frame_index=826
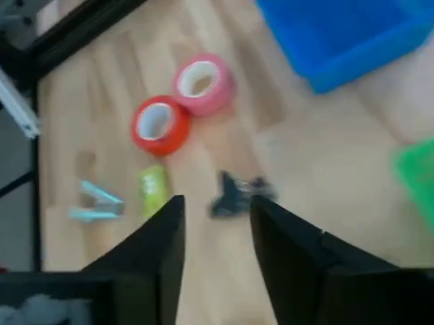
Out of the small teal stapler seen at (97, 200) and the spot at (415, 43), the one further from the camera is the small teal stapler seen at (97, 200).
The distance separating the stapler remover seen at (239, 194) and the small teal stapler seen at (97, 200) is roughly 161mm.
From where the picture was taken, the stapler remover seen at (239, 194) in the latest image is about 254mm away.
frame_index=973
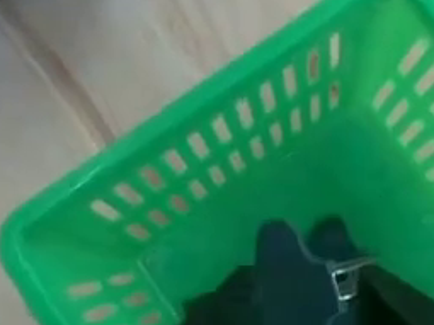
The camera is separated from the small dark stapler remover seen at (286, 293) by 125mm.
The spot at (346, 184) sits 173mm from the camera.
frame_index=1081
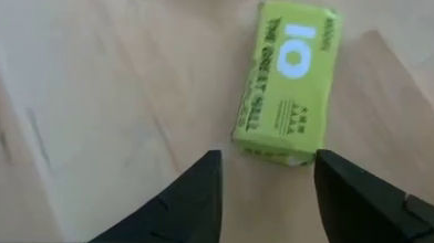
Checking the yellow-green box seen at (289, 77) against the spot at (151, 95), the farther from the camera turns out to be the spot at (151, 95).
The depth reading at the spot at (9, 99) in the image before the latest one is 193mm.
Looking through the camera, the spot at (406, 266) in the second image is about 167mm away.
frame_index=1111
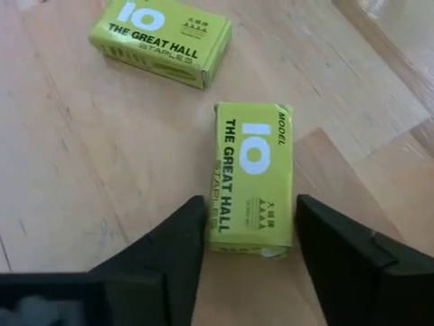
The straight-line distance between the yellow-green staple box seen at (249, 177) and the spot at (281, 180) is 11mm.
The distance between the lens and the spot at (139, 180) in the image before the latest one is 128mm.
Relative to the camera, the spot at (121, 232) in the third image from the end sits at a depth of 154mm.
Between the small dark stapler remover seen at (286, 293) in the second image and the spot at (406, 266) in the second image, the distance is 60mm.
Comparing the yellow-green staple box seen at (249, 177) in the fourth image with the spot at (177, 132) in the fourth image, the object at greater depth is the spot at (177, 132) in the fourth image.
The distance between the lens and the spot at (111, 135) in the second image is 187mm.
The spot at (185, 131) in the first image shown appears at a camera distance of 301mm.
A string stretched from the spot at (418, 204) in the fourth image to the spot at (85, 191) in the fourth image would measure 128mm.
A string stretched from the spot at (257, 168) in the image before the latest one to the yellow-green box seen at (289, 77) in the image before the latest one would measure 33mm.
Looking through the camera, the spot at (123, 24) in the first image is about 419mm away.
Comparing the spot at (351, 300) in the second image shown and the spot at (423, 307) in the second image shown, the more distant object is the spot at (351, 300) in the second image shown.
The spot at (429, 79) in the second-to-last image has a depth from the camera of 124mm.
